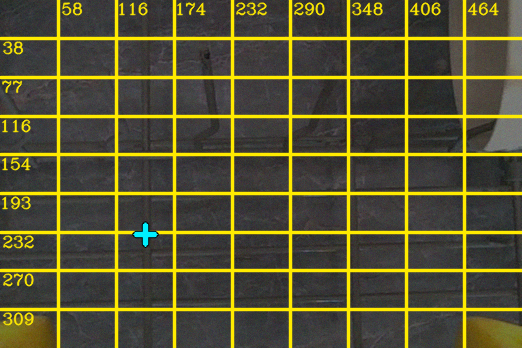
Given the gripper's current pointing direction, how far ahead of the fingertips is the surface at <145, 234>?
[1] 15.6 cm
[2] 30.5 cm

1

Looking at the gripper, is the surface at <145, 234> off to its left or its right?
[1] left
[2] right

1

